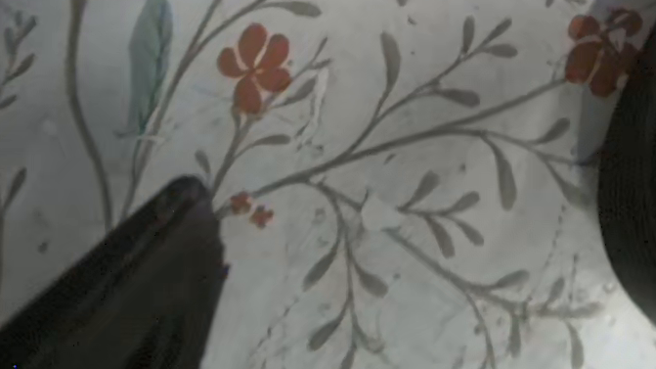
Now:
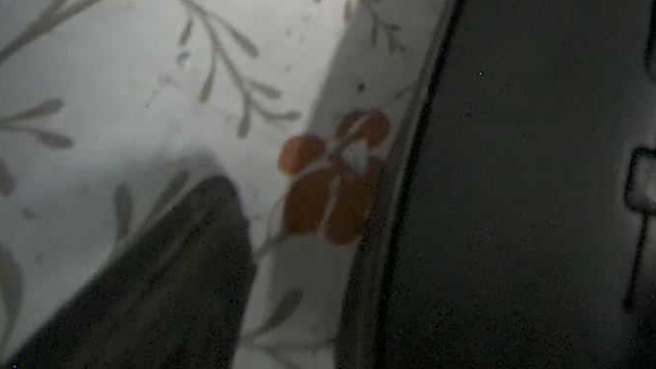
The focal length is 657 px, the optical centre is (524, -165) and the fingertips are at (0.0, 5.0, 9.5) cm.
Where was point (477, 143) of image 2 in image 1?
out of view
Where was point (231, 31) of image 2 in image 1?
out of view
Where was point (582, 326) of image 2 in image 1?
out of view
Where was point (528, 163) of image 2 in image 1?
out of view
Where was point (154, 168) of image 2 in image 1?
[491, 12]
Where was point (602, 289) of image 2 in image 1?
out of view
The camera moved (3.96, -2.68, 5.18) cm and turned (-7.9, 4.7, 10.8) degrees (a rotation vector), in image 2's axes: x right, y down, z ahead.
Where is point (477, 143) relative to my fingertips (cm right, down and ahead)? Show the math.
Match in image 1: out of view, so can't triangulate
Depth by eye ≈ 7.8 cm
Right of the camera ≈ -0.6 cm
Down from the camera ≈ 3.4 cm
From the fingertips = (right, down, depth) - fingertips = (-0.6, 3.4, 7.8) - (0.0, 5.0, 9.5) = (-0.6, -1.6, -1.7) cm
Between the fingers? no
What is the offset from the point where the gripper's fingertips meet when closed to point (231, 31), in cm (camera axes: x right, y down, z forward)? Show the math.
Match in image 1: out of view, so can't triangulate
Depth by eye ≈ 9.8 cm
Right of the camera ≈ -4.4 cm
Down from the camera ≈ 2.7 cm
From the fingertips = (right, down, depth) - fingertips = (-4.4, 2.7, 9.8) - (0.0, 5.0, 9.5) = (-4.4, -2.3, 0.3) cm
Between the fingers? no
